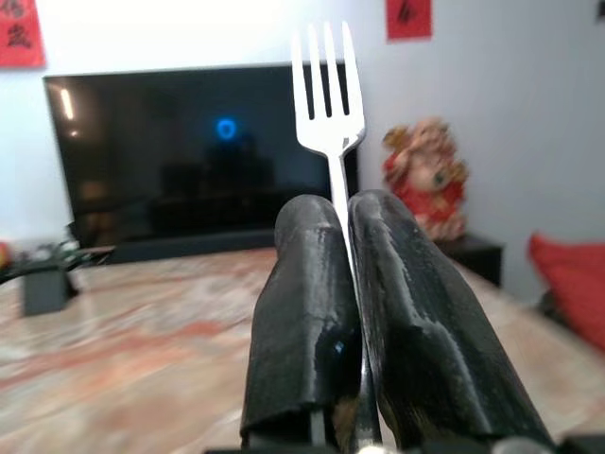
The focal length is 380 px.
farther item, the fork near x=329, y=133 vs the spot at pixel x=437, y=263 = fork near x=329, y=133
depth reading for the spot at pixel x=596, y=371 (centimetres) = 35.7
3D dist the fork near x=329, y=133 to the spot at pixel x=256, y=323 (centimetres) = 7.3
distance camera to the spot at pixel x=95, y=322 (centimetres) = 56.6
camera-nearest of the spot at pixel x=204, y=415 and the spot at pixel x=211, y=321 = spot at pixel x=204, y=415
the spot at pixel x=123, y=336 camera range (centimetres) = 51.3
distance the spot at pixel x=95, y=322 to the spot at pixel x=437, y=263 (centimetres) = 61.4
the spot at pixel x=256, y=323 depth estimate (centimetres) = 7.0
